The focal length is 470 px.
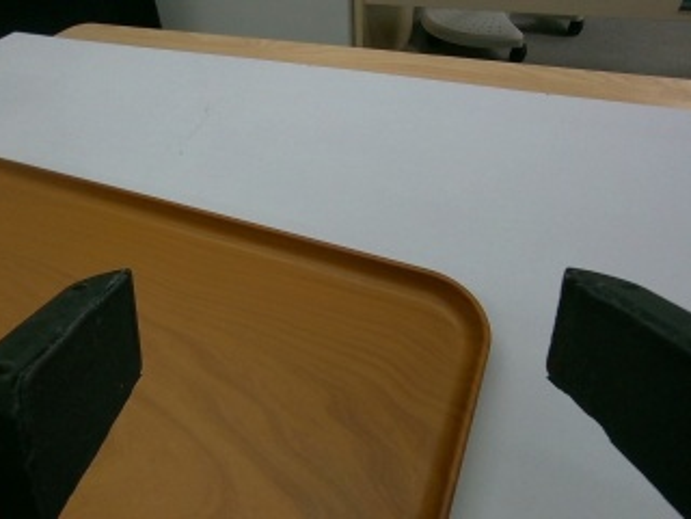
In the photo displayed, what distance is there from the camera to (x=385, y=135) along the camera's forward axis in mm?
337

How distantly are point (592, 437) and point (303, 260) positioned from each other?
0.147 m

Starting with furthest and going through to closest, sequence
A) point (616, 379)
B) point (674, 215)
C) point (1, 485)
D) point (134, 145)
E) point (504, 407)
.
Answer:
point (134, 145) > point (674, 215) > point (504, 407) > point (616, 379) > point (1, 485)

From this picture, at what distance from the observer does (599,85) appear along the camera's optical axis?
1.316ft

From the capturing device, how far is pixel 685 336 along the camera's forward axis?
7.5 centimetres

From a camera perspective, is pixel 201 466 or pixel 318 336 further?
pixel 318 336

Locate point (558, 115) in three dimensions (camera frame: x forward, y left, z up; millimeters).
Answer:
(346, -149, 102)

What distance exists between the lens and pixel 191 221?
26.9 centimetres

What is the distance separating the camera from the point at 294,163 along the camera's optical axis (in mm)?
317

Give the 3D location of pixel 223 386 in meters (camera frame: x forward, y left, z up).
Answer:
(0.198, 0.053, -0.054)

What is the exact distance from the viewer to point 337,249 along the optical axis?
242 mm

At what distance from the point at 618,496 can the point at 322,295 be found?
13.8 cm

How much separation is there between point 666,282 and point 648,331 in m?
0.187

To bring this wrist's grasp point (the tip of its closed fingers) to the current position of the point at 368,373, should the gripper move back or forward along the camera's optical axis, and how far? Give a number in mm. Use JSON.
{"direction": "forward", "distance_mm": 89}

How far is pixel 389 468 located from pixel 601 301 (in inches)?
4.50

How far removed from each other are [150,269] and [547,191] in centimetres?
23.2

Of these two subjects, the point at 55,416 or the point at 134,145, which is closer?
the point at 55,416

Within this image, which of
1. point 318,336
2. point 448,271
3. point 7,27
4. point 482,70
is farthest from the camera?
point 7,27

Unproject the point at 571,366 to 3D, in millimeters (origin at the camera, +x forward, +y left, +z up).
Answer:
(97, -44, -21)

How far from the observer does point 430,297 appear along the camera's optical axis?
0.752 ft

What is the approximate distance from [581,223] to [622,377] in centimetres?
20.2

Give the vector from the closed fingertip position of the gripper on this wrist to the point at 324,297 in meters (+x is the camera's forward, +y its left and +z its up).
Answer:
(0.119, 0.009, -0.012)

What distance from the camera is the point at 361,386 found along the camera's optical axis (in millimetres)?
198

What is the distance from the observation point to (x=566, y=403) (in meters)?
0.194

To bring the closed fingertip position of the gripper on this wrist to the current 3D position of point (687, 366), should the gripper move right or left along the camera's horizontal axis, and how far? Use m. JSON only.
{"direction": "right", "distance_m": 0.051}

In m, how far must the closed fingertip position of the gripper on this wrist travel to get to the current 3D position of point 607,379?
0.056
